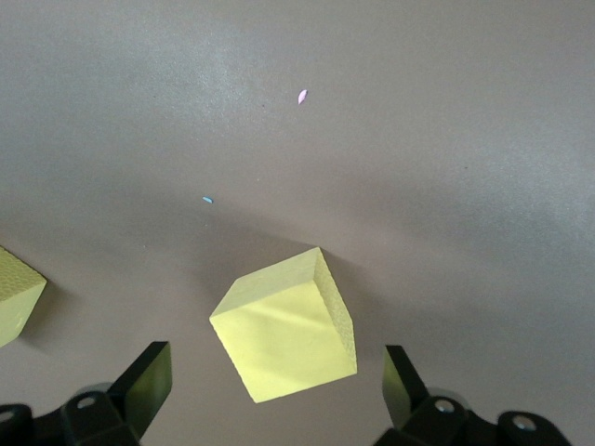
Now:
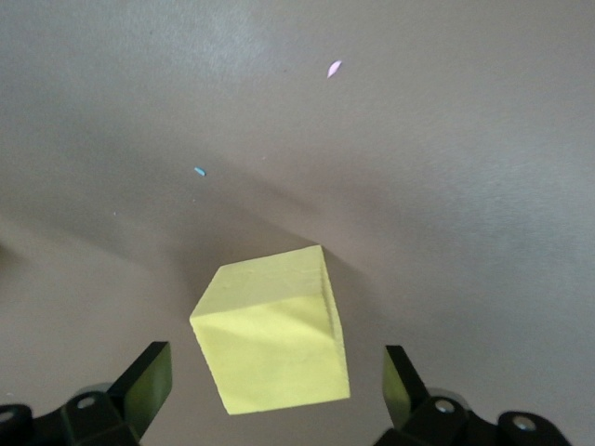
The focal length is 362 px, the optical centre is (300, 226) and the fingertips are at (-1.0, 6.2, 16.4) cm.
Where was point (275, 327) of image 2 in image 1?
[282, 317]
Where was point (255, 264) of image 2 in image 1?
[264, 271]
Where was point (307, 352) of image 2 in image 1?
[312, 336]
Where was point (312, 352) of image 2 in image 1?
[317, 335]
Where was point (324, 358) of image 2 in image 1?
[329, 338]
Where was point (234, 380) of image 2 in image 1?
[254, 369]
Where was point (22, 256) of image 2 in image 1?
[75, 294]
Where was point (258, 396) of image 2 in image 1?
[277, 381]
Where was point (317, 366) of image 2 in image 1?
[323, 347]
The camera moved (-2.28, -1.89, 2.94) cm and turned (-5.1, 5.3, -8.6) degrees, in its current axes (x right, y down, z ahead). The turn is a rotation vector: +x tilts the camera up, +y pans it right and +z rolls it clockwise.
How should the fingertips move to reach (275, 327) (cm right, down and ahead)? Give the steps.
Same point in image 1: (282, 317)
Lens distortion: small
Without the rotation = (282, 317) rotated by (5.1, -5.3, 8.6) degrees = (238, 278)
Shift in y = 278 − 327 = -49 px
Pixels from centre = 278 − 226 = 52 px
Depth = (focal length × move down − pixels from centre × move ahead) ÷ shift = (362 × (-1.89) − 52 × 2.94) ÷ (-49) = (-684.18 − 152.88) ÷ (-49) = -837.06 ÷ (-49) = 17.1 cm
Right of the camera = (x − centre x) × depth ÷ focal length = (275 − 300) × 17.1 ÷ 362 = -1.2 cm
Down from the camera = (y − centre y) × depth ÷ focal length = (327 − 226) × 17.1 ÷ 362 = 4.8 cm
Offset = (right, down, depth) − fingertips = (-1.2, 4.8, 17.1) − (-1.0, 6.2, 16.4) = (-0.2, -1.4, 0.7) cm
Between the fingers? maybe
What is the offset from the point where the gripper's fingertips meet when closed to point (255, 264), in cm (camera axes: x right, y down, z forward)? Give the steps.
Same point in image 1: (264, 271)
Lens distortion: small
Without the rotation = (264, 271) rotated by (5.1, -5.3, 8.6) degrees = (226, 231)
Shift in y = 231 − 264 = -33 px
Pixels from centre = 231 − 226 = 5 px
Depth = (focal length × move down − pixels from centre × move ahead) ÷ shift = (362 × (-1.89) − 5 × 2.94) ÷ (-33) = (-684.18 − 14.7) ÷ (-33) = -698.88 ÷ (-33) = 21.2 cm
Right of the camera = (x − centre x) × depth ÷ focal length = (255 − 300) × 21.2 ÷ 362 = -2.6 cm
Down from the camera = (y − centre y) × depth ÷ focal length = (264 − 226) × 21.2 ÷ 362 = 2.2 cm
Offset = (right, down, depth) − fingertips = (-2.6, 2.2, 21.2) − (-1.0, 6.2, 16.4) = (-1.6, -4.0, 4.8) cm
Between the fingers? no
